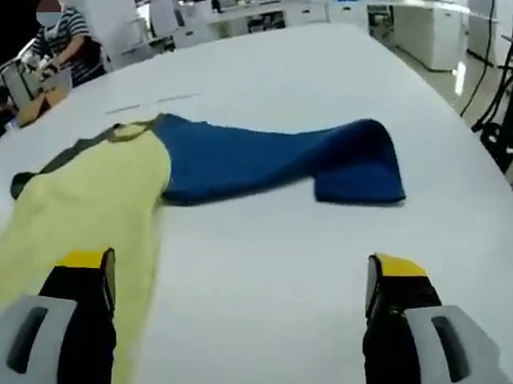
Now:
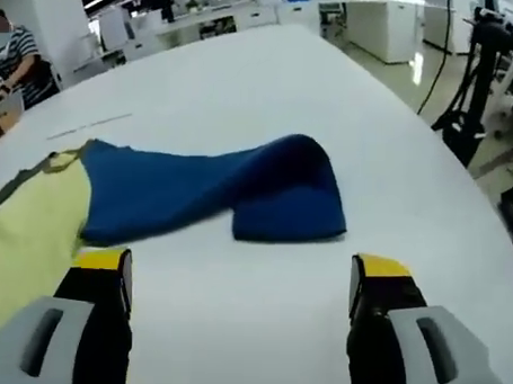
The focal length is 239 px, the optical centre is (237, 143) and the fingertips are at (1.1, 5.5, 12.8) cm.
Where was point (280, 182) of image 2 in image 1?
[352, 158]
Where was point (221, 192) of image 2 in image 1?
[302, 162]
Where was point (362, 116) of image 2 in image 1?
[415, 112]
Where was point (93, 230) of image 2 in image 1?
[176, 190]
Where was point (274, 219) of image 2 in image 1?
[349, 186]
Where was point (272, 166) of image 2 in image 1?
[347, 143]
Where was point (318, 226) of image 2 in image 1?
[384, 193]
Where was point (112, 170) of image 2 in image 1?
[190, 141]
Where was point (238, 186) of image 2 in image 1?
[318, 158]
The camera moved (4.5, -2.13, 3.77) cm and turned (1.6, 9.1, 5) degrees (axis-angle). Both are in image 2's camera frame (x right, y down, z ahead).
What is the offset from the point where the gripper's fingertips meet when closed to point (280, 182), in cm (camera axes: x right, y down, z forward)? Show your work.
Match in image 1: (352, 158)
Lens distortion: too large to triangulate
Estimated depth ~ 20.1 cm
Right of the camera = (x - centre x) * depth / focal length = (280 - 237) * 20.1 / 239 = 3.6 cm
Down from the camera = (y - centre y) * depth / focal length = (182 - 143) * 20.1 / 239 = 3.3 cm
Offset = (right, down, depth) - fingertips = (3.6, 3.3, 20.1) - (1.1, 5.5, 12.8) = (2.5, -2.2, 7.3) cm
Between the fingers? no
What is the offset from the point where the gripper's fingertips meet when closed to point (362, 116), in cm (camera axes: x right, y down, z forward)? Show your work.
Match in image 1: (415, 112)
Lens distortion: too large to triangulate
Estimated depth ~ 26.4 cm
Right of the camera ~ 15.3 cm
Down from the camera ~ -3.3 cm
Offset = (right, down, depth) - fingertips = (15.3, -3.3, 26.4) - (1.1, 5.5, 12.8) = (14.2, -8.8, 13.6) cm
Between the fingers? no
